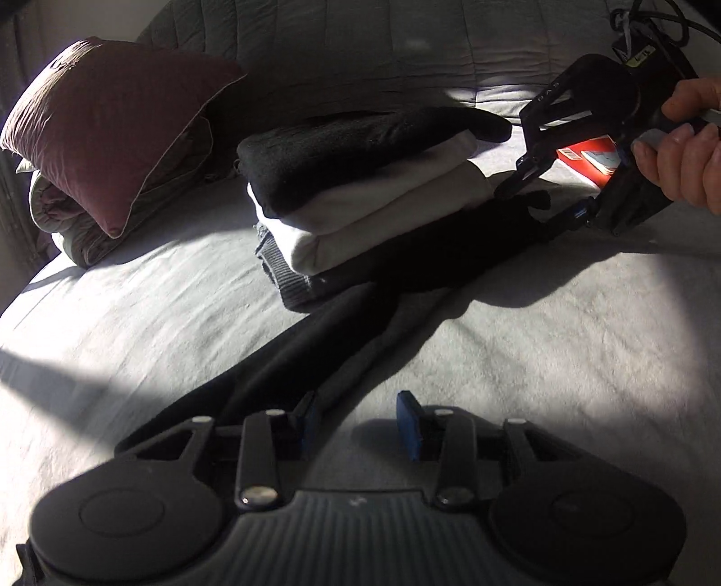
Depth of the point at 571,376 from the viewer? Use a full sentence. From the viewpoint of this photo, the point at 571,376 is 15.1 cm away.
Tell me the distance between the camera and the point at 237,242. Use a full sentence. The z-distance from the camera to the point at 237,242 is 37.2 cm.
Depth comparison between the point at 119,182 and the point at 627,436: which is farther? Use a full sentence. Seen from the camera, of the point at 119,182 and the point at 627,436 the further one is the point at 119,182.
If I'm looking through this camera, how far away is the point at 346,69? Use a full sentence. The depth of the point at 346,69 is 54.9 cm.
